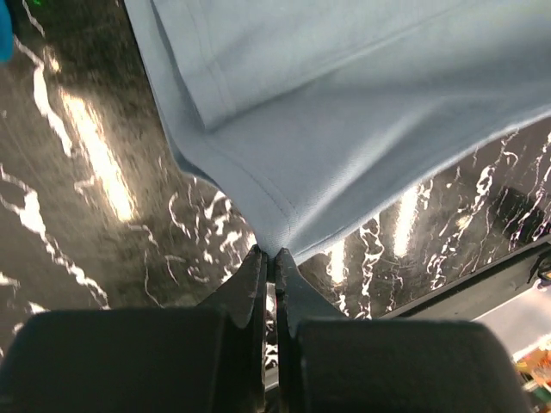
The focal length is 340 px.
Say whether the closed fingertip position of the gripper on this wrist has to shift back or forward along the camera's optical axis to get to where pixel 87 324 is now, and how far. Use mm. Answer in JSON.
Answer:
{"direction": "back", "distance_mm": 116}

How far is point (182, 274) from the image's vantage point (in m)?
0.28

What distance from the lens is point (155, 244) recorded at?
25.1 cm

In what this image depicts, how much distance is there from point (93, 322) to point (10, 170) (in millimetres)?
202

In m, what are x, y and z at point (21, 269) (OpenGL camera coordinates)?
(-0.167, -0.039, -0.218)

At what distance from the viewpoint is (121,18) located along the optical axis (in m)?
0.17

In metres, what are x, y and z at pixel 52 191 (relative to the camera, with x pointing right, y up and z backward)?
(-0.135, 0.011, -0.200)

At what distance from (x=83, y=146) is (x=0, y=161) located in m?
0.04

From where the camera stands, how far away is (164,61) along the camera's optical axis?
0.18 metres

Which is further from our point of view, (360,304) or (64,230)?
(360,304)

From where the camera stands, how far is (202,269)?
284 mm

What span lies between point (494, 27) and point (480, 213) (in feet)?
0.82

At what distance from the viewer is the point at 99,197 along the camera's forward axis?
21.4cm

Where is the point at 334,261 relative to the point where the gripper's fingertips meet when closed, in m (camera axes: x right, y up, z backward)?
(0.063, -0.035, -0.205)

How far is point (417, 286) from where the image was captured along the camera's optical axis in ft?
1.53

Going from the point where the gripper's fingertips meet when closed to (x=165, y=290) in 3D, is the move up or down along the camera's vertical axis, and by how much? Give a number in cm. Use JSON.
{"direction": "down", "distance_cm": 4.8}

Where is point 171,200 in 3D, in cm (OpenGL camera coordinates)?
(-7.4, 0.6, -23.7)

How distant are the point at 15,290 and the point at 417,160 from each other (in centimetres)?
27.8

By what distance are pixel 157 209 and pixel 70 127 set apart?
7.4 centimetres

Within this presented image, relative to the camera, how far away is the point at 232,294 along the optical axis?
90 millimetres

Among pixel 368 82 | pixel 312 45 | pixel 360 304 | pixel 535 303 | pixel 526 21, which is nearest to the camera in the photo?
pixel 312 45

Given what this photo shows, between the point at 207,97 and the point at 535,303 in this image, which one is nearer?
the point at 207,97

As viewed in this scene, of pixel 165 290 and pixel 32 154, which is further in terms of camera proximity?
pixel 165 290

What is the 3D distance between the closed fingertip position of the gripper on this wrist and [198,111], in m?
0.11

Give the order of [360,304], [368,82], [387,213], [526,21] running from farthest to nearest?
[360,304] → [387,213] → [526,21] → [368,82]

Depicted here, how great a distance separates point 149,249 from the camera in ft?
0.82
